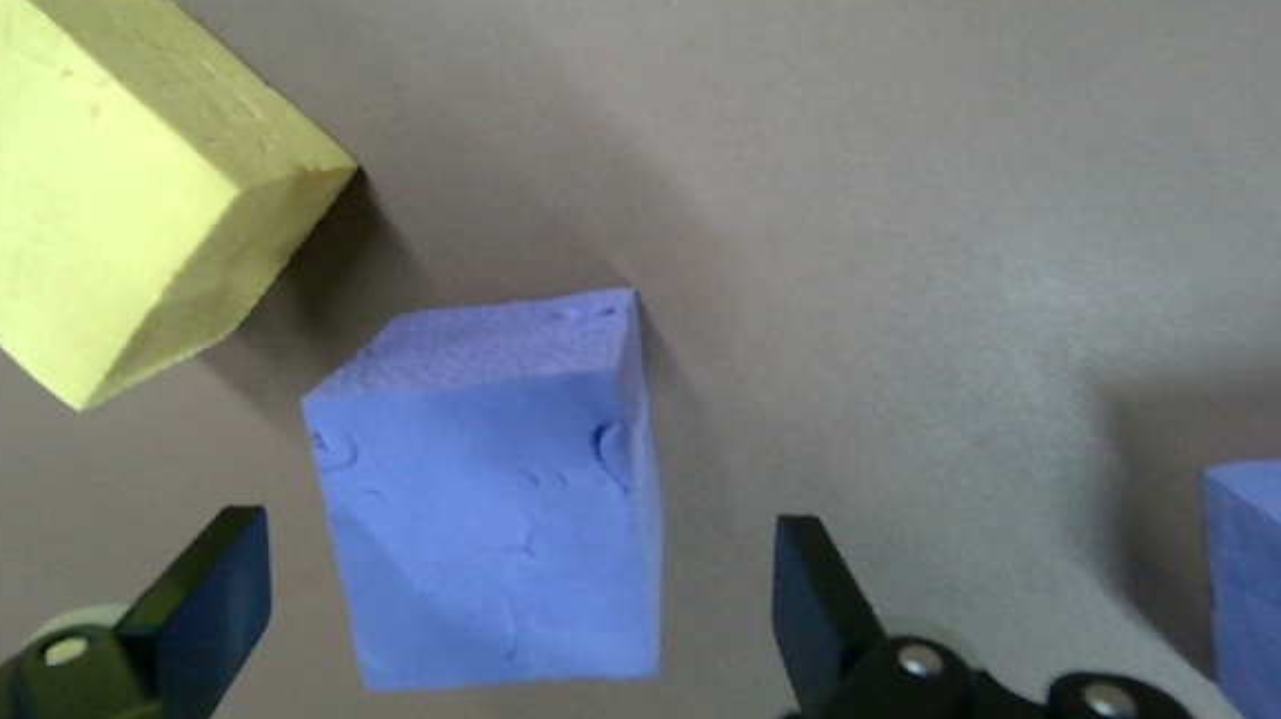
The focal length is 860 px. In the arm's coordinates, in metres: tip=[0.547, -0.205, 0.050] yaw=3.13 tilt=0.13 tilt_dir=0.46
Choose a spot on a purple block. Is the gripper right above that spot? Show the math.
Purple block: pixel (485, 451)
Where the gripper would land: (523, 558)
Error right in the image ~ -0.006 m
Error up in the image ~ 0.023 m
Image right, in the arm's axes = (cos(yaw), sin(yaw)) = (cos(3.13), sin(3.13)) = (-1.000, 0.012)
Image up, in the arm's axes = (-sin(yaw), cos(yaw)) = (-0.012, -1.000)
Move = error right * image right + error up * image up = -0.006 * (-1.000, 0.012) + 0.023 * (-0.012, -1.000) = (0.006, -0.023) m
New position = tip + move = (0.547, -0.205) + (0.006, -0.023) = (0.553, -0.228) m
Distance to move = sqrt(0.006**2 + (-0.023)**2) = 0.024 m
Lined up (within 0.02 m)? 0.024 >= 0.02, so no
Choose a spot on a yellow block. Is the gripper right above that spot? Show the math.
Yellow block: pixel (85, 174)
Where the gripper would land: (523, 558)
Error right in the image ~ -0.080 m
Error up in the image ~ 0.075 m
Image right, in the arm's axes = (cos(yaw), sin(yaw)) = (cos(3.13), sin(3.13)) = (-1.000, 0.012)
Image up, in the arm's axes = (-sin(yaw), cos(yaw)) = (-0.012, -1.000)
Move = error right * image right + error up * image up = -0.080 * (-1.000, 0.012) + 0.075 * (-0.012, -1.000) = (0.079, -0.076) m
New position = tip + move = (0.547, -0.205) + (0.079, -0.076) = (0.626, -0.281) m
Distance to move = sqrt(0.079**2 + (-0.076)**2) = 0.110 m
Lined up (within 0.02 m)? 0.110 >= 0.02, so no
